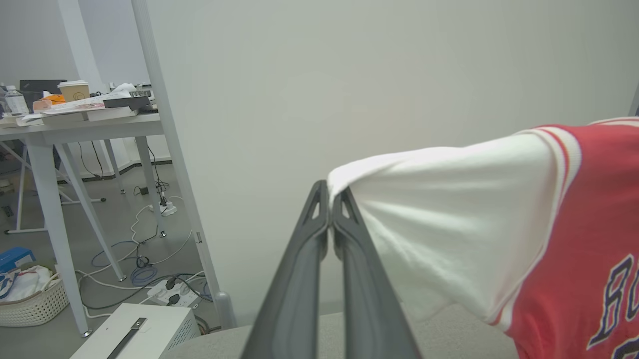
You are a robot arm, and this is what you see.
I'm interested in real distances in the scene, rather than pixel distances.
Work out how far the spot at (403, 115) is from the spot at (374, 82). Answer in a sentence.
Going straight from the spot at (403, 115) to the spot at (374, 82) covers 10 cm.
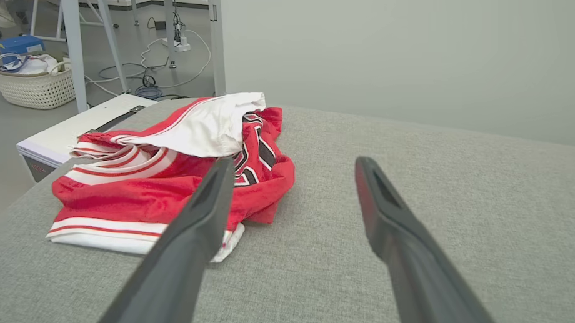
Work out how far the spot at (509, 191) is from the spot at (187, 263). Answer in a sentence.
Going straight from the spot at (509, 191) to the spot at (187, 263) covers 36 cm.
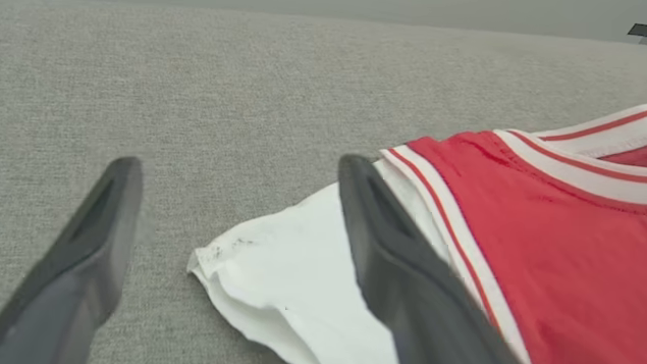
Work out how far the spot at (193, 256) is from the spot at (357, 322). Answer in a sentence.
Going straight from the spot at (193, 256) to the spot at (357, 322) covers 6 cm.
